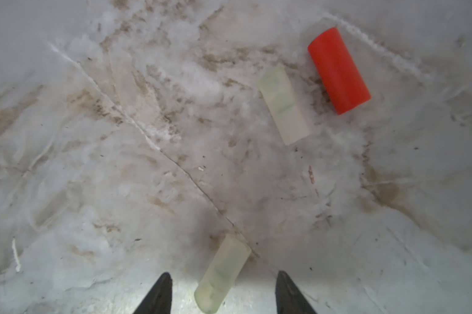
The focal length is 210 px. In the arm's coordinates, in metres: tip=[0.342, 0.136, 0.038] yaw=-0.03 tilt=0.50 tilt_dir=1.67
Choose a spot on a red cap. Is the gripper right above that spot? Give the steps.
Red cap: at (339, 70)
Where the gripper would land: (224, 261)
Error right in the image ≈ 0.058 m
Error up in the image ≈ 0.095 m
Image right, in the arm's axes = (cos(yaw), sin(yaw)) = (cos(-0.03), sin(-0.03)) = (1.000, -0.030)
Image up, in the arm's axes = (-sin(yaw), cos(yaw)) = (0.030, 1.000)
Move = error right · image right + error up · image up = 0.058 · (1.000, -0.030) + 0.095 · (0.030, 1.000) = (0.061, 0.093) m
New position = tip + move = (0.342, 0.136) + (0.061, 0.093) = (0.403, 0.229) m
Distance to move = √(0.061² + 0.093²) = 0.111 m
Lined up (within 0.02 m)? 0.111 ≥ 0.02, so no
